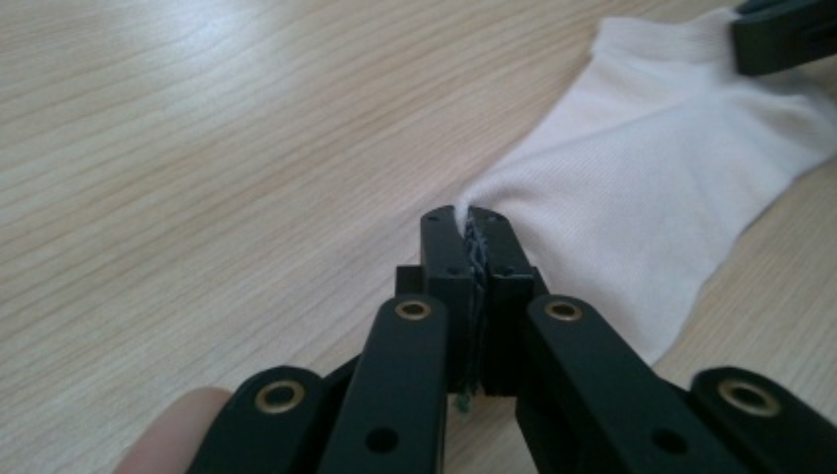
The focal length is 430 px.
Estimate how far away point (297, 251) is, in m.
0.118
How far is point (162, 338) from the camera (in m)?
0.104
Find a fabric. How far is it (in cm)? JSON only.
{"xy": [640, 168], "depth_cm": 12.8}
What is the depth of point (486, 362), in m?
0.082
